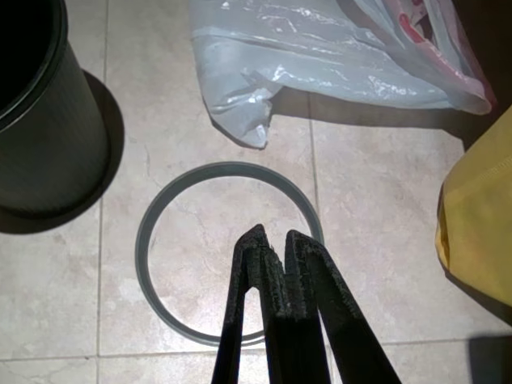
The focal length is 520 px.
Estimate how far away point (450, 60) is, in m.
0.666
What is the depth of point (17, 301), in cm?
71.1
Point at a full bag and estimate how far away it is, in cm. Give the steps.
Location: (305, 46)
Endpoints: (196, 65), (462, 24)
Apparent size = sqrt((462 - 196)^2 + (65 - 24)^2) = 269 px
Actual size ≈ 36.4 cm
Distance = focal length * actual size / apparent size = 520 * 36.4 / 269 = 70.4 cm
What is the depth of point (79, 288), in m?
0.713
